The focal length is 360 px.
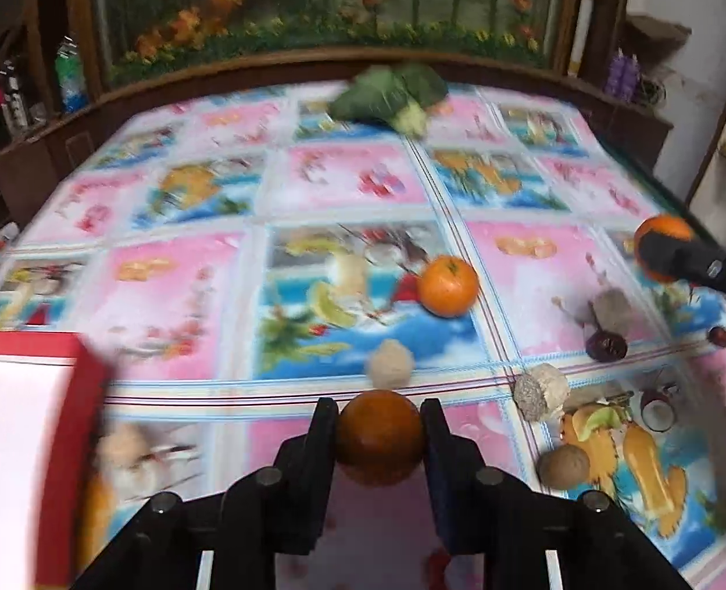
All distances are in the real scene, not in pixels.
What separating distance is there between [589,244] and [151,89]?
4.463 feet

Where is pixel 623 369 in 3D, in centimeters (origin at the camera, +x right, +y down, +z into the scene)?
(16.2, 4.4, 17.7)

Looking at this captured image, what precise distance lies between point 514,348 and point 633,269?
6.45 inches

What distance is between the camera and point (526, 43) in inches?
40.33

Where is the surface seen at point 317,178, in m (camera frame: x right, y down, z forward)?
(-0.042, -0.106, 0.315)

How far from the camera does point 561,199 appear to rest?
31.1cm

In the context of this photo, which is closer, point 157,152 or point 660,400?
point 660,400

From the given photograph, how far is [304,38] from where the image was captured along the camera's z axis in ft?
3.310

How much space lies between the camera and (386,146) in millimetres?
370

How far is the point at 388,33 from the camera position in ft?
3.331

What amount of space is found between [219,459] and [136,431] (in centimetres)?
4.5

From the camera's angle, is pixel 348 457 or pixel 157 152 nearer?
pixel 348 457

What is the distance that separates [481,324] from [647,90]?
1.601 m

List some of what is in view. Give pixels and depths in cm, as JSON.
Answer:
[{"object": "brown round fruit", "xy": [564, 465], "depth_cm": 12.4}, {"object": "leafy green vegetable", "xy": [392, 92], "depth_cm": 36.4}]

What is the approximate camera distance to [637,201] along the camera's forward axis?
0.336m

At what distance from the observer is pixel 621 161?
42.8 cm

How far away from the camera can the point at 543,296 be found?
217 millimetres

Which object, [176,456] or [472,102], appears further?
[472,102]
